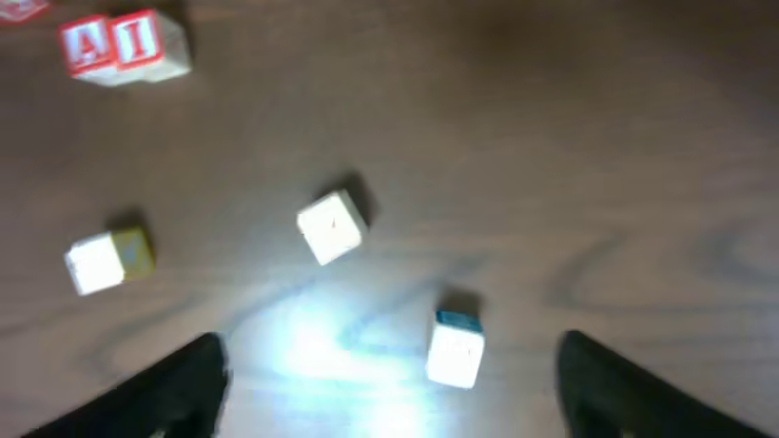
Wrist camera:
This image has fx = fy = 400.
[request] If the robot grabbed the cube seen at (110, 260) when it meant to grab the block seen at (455, 352), did it err to the left or right?
[reply] left
[request] Which is horizontally closer to the image's left edge, the cube seen at (110, 260) or the block seen at (455, 352)?
[reply] the cube
